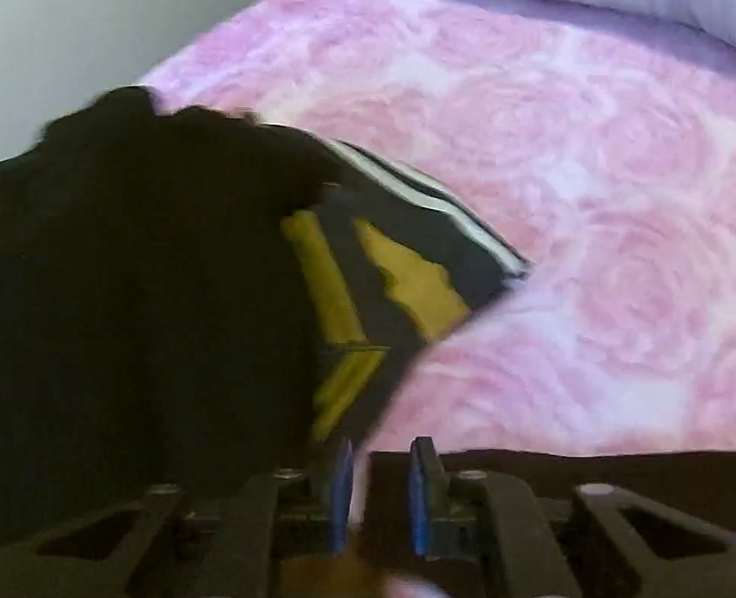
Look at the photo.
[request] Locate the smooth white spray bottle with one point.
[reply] No smooth white spray bottle in view.
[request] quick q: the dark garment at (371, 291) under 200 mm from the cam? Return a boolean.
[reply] False
